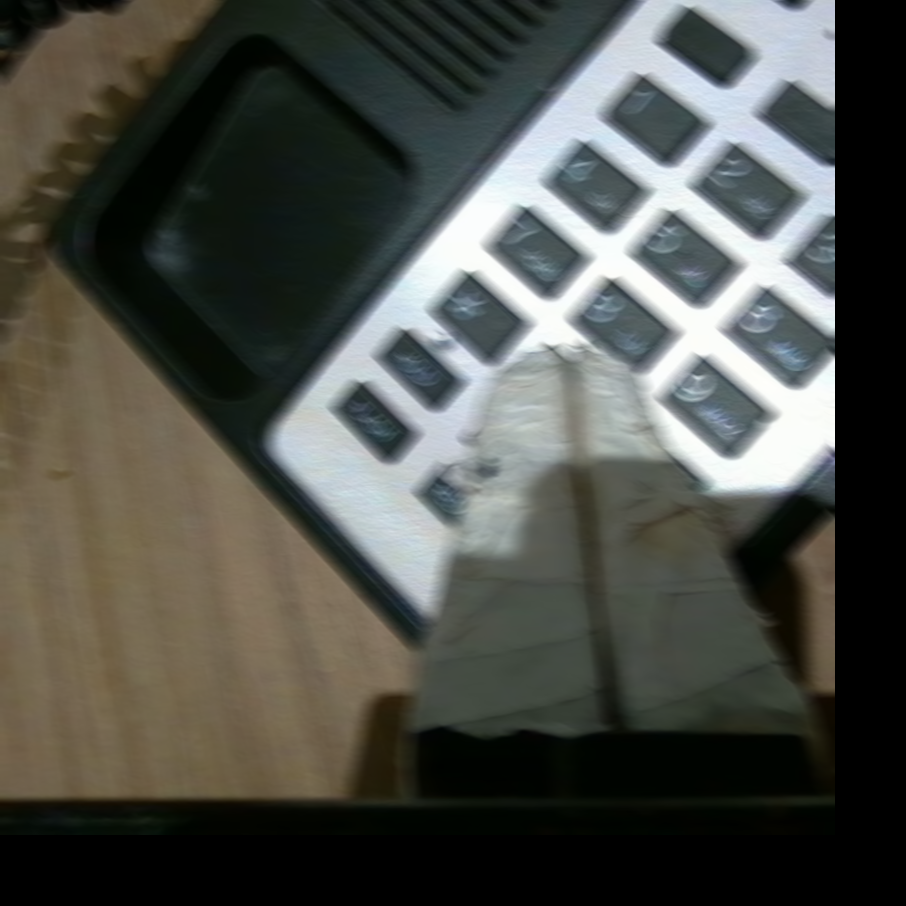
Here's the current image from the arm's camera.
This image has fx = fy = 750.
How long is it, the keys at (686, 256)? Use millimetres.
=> About 15 mm.
